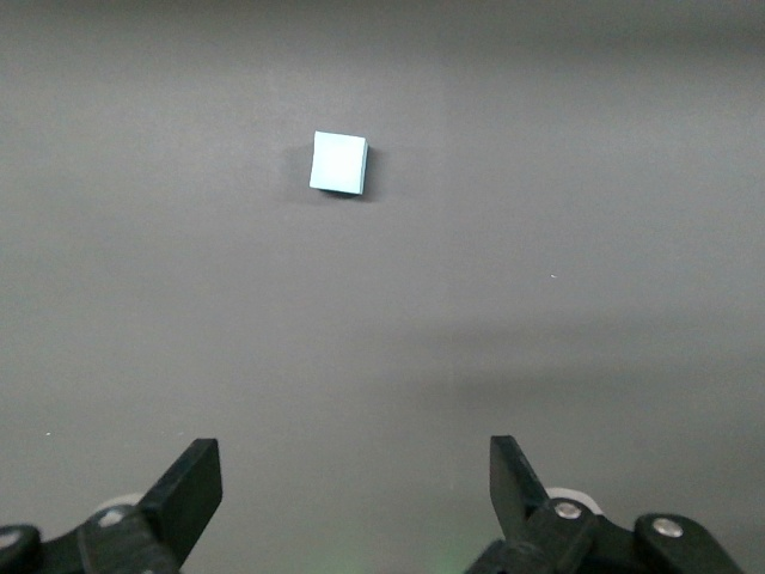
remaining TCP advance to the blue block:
0.379 metres
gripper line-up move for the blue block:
left 0.044 metres, up 0.171 metres
